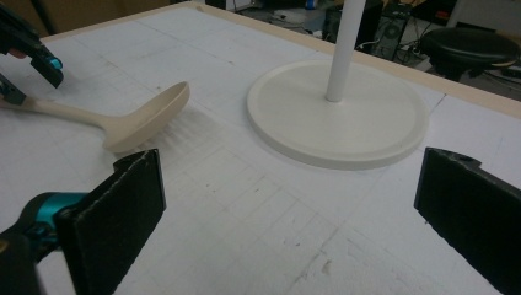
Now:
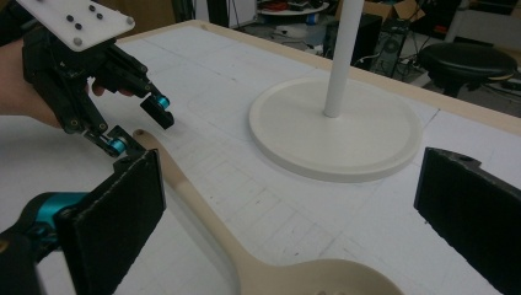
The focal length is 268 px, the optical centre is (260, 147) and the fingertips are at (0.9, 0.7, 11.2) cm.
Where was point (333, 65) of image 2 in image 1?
[336, 48]
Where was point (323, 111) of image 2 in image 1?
[325, 95]
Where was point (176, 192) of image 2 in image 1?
[171, 179]
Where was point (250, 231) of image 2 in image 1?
[248, 221]
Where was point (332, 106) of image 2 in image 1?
[334, 90]
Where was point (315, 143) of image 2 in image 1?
[316, 128]
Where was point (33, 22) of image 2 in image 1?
out of view
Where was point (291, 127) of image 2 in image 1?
[292, 112]
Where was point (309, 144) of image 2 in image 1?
[310, 130]
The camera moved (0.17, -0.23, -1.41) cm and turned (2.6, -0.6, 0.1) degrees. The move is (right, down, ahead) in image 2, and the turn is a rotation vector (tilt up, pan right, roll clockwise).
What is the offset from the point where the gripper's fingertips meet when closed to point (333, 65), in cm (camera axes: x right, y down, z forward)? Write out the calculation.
Match in image 1: (336, 48)
Lens distortion: small
Corrected for the turn = (336, 48) rotated by (-2.6, 0.6, -0.1) degrees = (338, 61)
Disparity in x = 338 - 333 = 5 px, too small to triangulate
Depth ~ 29.4 cm
Right of the camera = (x - centre x) * depth / focal length = (333 - 260) * 29.4 / 268 = 8.0 cm
Down from the camera = (y - centre y) * depth / focal length = (65 - 147) * 29.4 / 268 = -9.0 cm
From the fingertips = (right, down, depth) - fingertips = (8.0, -9.0, 29.4) - (0.9, 0.7, 11.2) = (7.1, -9.7, 18.2) cm
Would closing now pinch that exact spot? no
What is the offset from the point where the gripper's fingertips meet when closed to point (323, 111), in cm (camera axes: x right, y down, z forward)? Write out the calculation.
Match in image 1: (325, 95)
Lens distortion: small
Corrected for the turn = (325, 95) rotated by (-2.6, 0.6, -0.1) degrees = (327, 107)
Disparity in x = 327 - 323 = 4 px, too small to triangulate
Depth ~ 33.9 cm
Right of the camera = (x - centre x) * depth / focal length = (323 - 260) * 33.9 / 268 = 8.0 cm
Down from the camera = (y - centre y) * depth / focal length = (111 - 147) * 33.9 / 268 = -4.6 cm
From the fingertips = (right, down, depth) - fingertips = (8.0, -4.6, 33.9) - (0.9, 0.7, 11.2) = (7.1, -5.3, 22.7) cm
Would closing now pinch that exact spot? no
